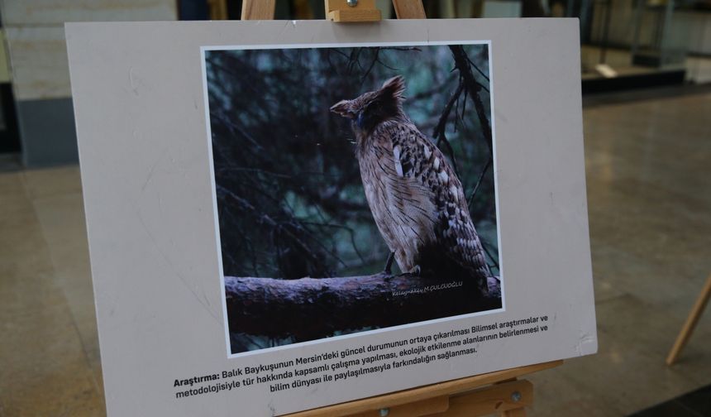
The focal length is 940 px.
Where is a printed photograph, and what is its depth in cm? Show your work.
Pixel: (351, 189)
Edge pixels: (282, 345), (413, 45)
Apparent span = √((413 − 282)² + (345 − 45)²) = 327 px
True span ≈ 44.0 cm
Depth = focal length × true span ÷ apparent span = 940 × 44.0 ÷ 327 = 126.5 cm
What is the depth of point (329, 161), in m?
1.25
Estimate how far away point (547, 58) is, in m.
1.35
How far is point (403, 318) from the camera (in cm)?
127.8
